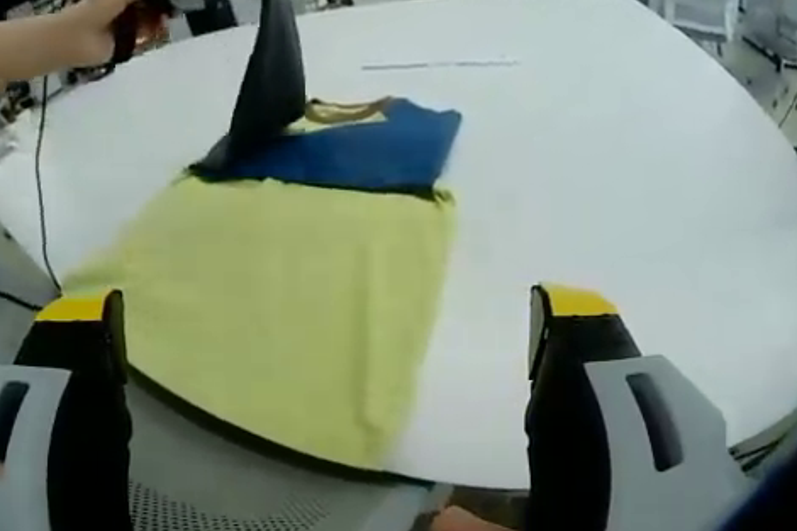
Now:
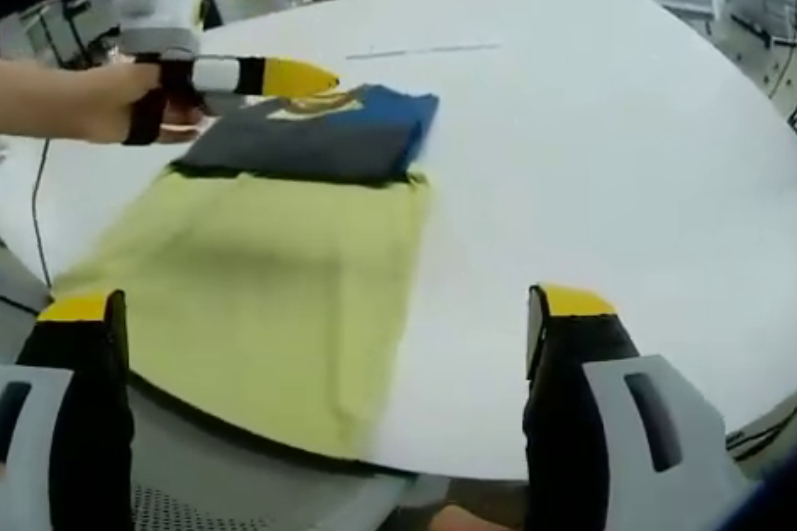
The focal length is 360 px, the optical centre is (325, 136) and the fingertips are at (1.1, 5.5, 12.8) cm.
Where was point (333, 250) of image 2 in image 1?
[358, 259]
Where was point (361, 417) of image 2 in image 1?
[388, 428]
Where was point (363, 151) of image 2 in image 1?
[386, 163]
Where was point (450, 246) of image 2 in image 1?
[474, 262]
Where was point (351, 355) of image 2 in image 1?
[378, 366]
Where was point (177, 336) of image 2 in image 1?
[192, 340]
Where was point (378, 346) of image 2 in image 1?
[405, 358]
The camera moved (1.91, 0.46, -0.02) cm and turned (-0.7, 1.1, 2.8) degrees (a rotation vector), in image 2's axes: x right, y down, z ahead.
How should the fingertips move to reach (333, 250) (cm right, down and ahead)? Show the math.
Same point in image 1: (358, 259)
Lens distortion: too large to triangulate
Depth ≈ 27.5 cm
Right of the camera ≈ 0.6 cm
Down from the camera ≈ 9.0 cm
From the fingertips = (right, down, depth) - fingertips = (0.6, 9.0, 27.5) - (1.1, 5.5, 12.8) = (-0.5, 3.5, 14.7) cm
Between the fingers? no
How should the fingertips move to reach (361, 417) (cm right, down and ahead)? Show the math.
Same point in image 1: (388, 428)
Lens distortion: too large to triangulate
Depth ≈ 15.0 cm
Right of the camera ≈ 1.9 cm
Down from the camera ≈ 15.2 cm
From the fingertips = (right, down, depth) - fingertips = (1.9, 15.2, 15.0) - (1.1, 5.5, 12.8) = (0.8, 9.7, 2.2) cm
Between the fingers? no
